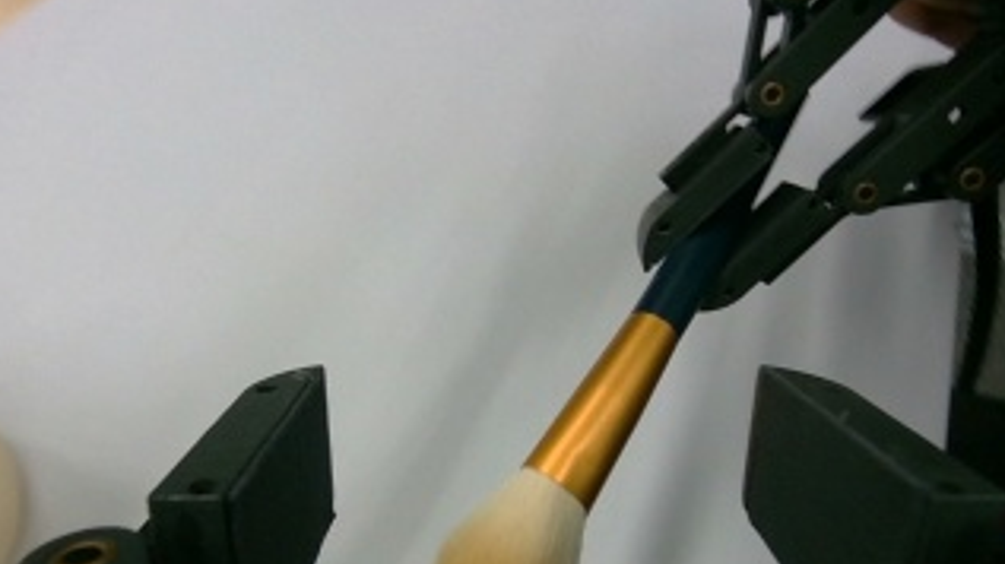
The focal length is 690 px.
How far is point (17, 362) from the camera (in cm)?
26.5
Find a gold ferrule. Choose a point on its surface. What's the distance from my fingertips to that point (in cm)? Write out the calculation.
Where the fingertips would meet: at (543, 410), depth: about 11.4 cm
Gold ferrule: at (575, 454), depth: about 13.0 cm
Ahead = object depth - fingertip depth = 13.0 - 11.4 = 1.6 cm
Right of the fingertips: about 0.7 cm
Down from the fingertips: about 0.9 cm
Distance = sqrt(ahead^2 + right^2 + down^2) = sqrt(1.6^2 + 0.7^2 + 0.9^2) = 2.0 cm
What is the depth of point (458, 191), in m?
0.314
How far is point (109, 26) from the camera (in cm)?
39.0
